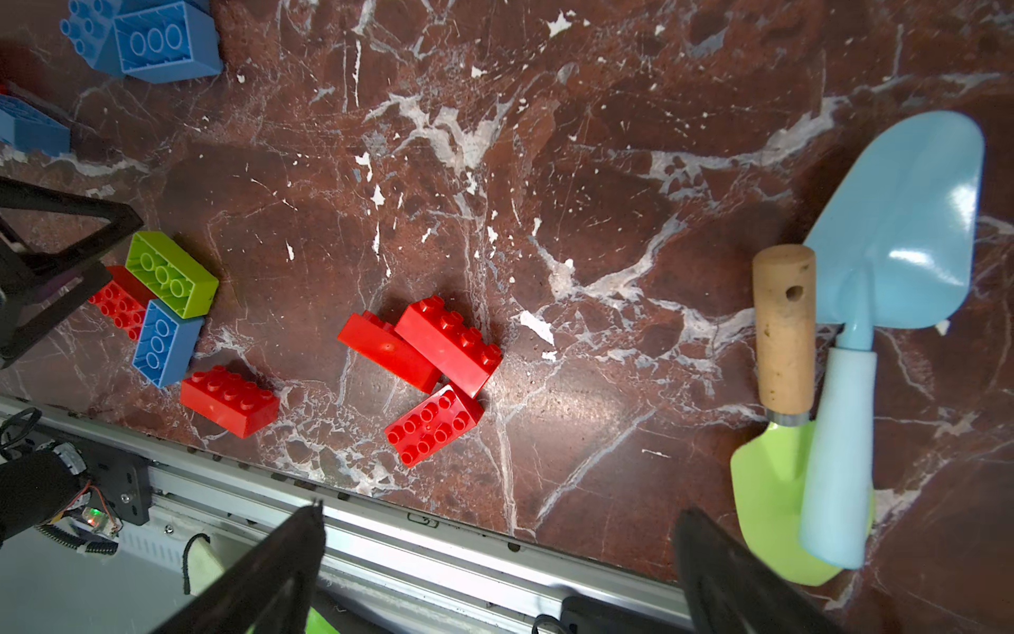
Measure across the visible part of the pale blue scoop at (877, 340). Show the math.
Actual size ~ 19.4 cm
Edges: (853, 568), (902, 121)
Size in the image = sqrt((902 - 853)**2 + (568 - 121)**2) = 450 px
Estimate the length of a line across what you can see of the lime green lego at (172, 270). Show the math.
Actual size ~ 4.0 cm
Edges: (154, 292), (187, 254)
Size in the image = sqrt((187 - 154)**2 + (292 - 254)**2) = 50 px
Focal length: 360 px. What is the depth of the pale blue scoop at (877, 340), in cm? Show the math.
Depth = focal length * actual size / size in the image = 360 * 19.4 / 450 = 15.5 cm
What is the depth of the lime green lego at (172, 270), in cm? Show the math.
Depth = focal length * actual size / size in the image = 360 * 4.0 / 50 = 28.8 cm
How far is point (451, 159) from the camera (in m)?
0.223
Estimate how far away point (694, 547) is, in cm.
8.5
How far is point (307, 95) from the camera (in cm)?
23.9
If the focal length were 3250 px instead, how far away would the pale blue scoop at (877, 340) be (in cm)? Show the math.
Depth = focal length * actual size / size in the image = 3250 * 19.4 / 450 = 140.1 cm
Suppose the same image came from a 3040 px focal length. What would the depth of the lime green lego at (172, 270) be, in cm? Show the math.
Depth = focal length * actual size / size in the image = 3040 * 4.0 / 50 = 243.2 cm
